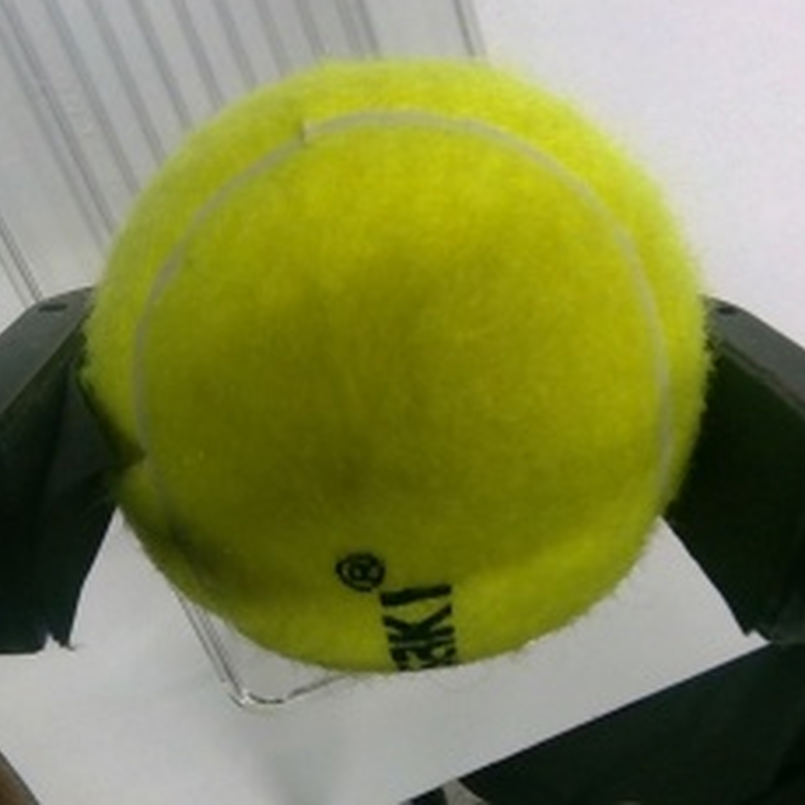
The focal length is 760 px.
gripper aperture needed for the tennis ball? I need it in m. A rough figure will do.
0.06m
